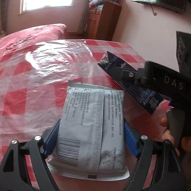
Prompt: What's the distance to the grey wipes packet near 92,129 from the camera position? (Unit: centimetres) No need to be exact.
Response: 10 cm.

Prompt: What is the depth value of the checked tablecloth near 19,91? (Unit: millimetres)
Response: 130 mm.

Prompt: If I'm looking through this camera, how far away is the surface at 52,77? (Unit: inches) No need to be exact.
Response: 7 in.

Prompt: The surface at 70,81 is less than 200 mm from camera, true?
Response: Yes.

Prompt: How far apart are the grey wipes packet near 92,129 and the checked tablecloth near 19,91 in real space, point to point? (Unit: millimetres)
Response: 158 mm.

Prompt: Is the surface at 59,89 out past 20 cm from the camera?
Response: No.

